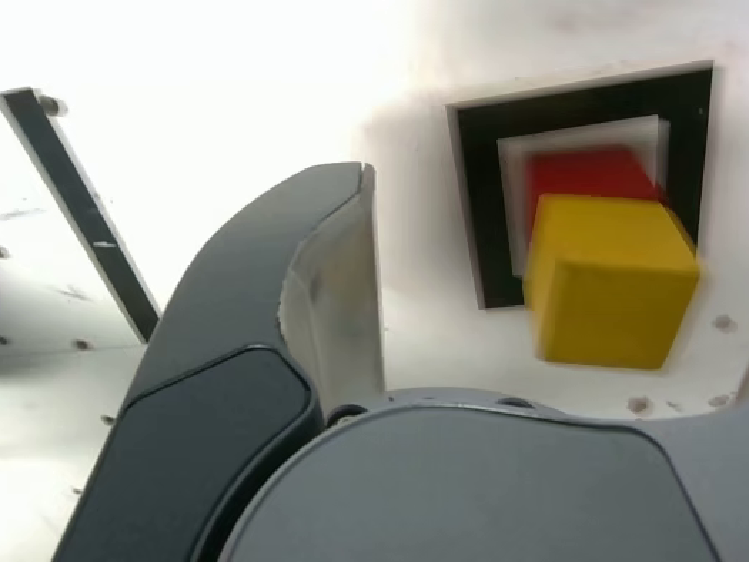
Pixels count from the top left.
Does the width of the yellow cube at (609,280) exceed 0.04 m?
1. No
2. Yes
Answer: 2
Quick one: depth of the red cube at (589,174)?
1. 0.20 m
2. 0.09 m
Answer: 1
Which sits in front relative to the camera, the thin black strip or the yellow cube at (609,280)?
1. the yellow cube
2. the thin black strip
Answer: 1
